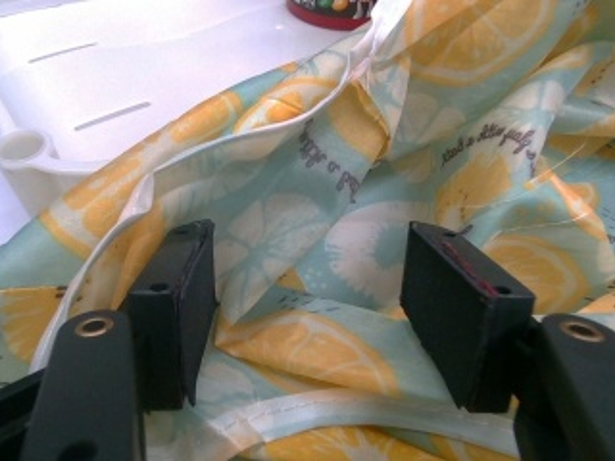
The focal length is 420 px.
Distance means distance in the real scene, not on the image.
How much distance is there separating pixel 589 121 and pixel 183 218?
0.174 m

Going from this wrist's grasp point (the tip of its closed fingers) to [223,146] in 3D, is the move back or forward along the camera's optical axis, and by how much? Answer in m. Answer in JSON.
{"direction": "back", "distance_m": 0.020}

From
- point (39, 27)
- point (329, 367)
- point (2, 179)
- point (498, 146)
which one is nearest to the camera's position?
point (329, 367)

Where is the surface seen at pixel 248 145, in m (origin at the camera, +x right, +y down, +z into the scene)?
(-0.014, -0.020, 0.097)

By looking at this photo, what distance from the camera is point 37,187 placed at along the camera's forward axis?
0.377ft

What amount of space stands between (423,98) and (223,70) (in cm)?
12.0

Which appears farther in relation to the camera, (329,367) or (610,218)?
(610,218)

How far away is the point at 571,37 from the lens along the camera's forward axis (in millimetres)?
154

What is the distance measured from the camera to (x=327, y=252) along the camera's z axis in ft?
0.485

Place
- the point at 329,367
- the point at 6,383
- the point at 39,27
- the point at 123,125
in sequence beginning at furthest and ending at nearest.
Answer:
the point at 39,27 → the point at 123,125 → the point at 329,367 → the point at 6,383

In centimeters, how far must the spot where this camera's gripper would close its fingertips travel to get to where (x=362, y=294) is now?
3.5

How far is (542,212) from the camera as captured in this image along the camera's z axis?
0.112m

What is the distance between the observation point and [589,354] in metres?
0.062

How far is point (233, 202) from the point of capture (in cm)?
10.2

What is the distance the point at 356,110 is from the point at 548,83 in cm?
6.6

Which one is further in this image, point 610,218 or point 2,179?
point 610,218

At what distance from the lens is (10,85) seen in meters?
0.185

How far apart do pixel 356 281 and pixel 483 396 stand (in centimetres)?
7.2

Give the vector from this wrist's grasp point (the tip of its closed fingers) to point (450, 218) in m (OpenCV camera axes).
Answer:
(0.043, -0.011, 0.013)

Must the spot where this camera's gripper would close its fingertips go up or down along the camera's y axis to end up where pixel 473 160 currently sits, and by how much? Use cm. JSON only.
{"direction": "up", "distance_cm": 2.8}

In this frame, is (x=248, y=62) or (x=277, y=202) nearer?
(x=277, y=202)

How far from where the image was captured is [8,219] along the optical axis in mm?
141

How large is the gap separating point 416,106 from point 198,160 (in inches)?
3.03

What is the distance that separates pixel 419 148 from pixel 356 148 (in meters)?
0.051

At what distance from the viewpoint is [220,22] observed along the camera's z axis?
24.5cm

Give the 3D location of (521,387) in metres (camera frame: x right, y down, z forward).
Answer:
(0.034, 0.025, 0.070)

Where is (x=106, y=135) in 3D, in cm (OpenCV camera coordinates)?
(-8.6, -4.1, 17.2)
